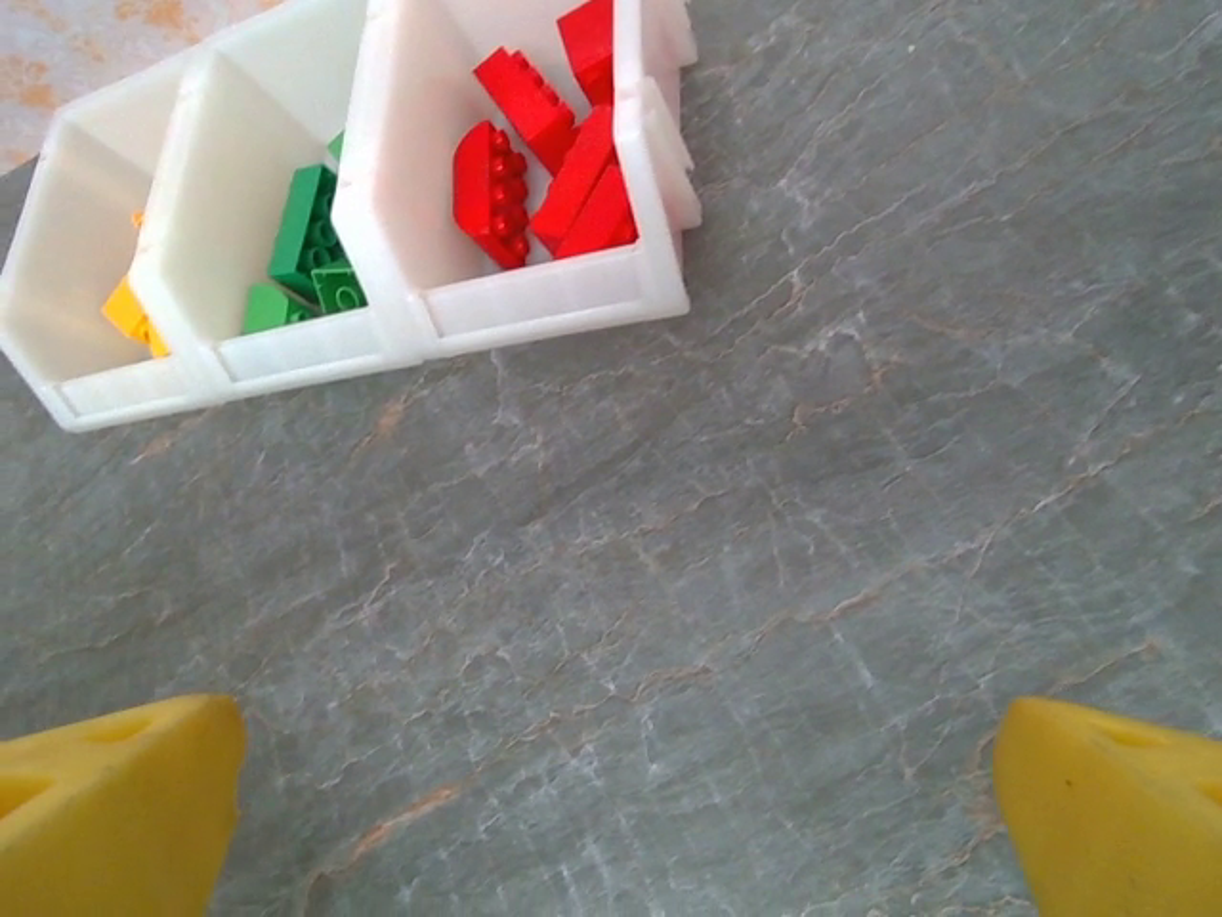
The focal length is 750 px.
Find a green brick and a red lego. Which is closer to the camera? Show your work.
Green brick: pixel (308, 243), depth ≈ 36.9 cm
Red lego: pixel (489, 170), depth ≈ 32.3 cm
Compare the depths: 32.3 < 36.9
Closer: red lego
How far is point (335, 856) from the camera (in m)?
0.29
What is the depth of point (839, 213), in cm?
29.3
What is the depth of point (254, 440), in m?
0.39
